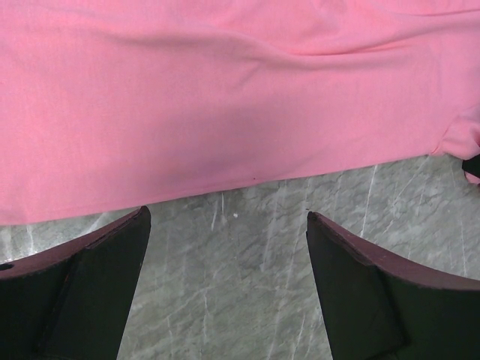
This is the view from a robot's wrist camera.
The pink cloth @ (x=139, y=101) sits 11.2 cm from the gripper's fingertips.
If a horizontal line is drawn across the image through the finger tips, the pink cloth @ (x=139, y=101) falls above it.
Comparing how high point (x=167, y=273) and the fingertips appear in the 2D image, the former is lower.
